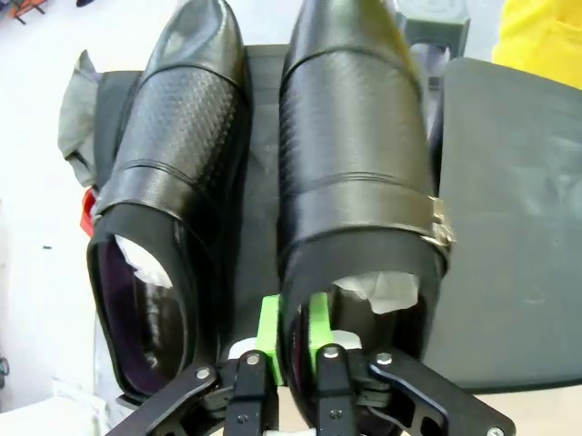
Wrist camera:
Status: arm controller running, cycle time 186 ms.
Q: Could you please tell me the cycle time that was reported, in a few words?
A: 186 ms
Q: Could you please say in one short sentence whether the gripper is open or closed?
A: The gripper is closed on the edge of a shoe.
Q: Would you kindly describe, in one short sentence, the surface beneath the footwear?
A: The shoes are on a flat, dark surface.
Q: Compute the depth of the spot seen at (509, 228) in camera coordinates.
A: About 200 millimetres.
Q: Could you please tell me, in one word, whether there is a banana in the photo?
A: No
